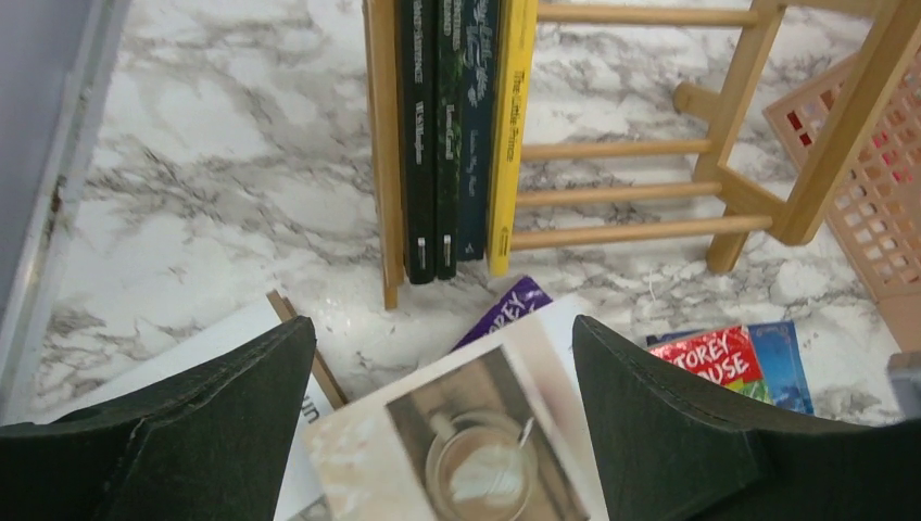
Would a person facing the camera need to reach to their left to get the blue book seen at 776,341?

Yes

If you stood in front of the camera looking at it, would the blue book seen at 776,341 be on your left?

Yes

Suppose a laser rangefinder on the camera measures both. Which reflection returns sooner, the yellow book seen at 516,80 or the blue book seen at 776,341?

The yellow book

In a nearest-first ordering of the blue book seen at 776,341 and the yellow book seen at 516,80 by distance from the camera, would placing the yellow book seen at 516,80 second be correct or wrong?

Wrong

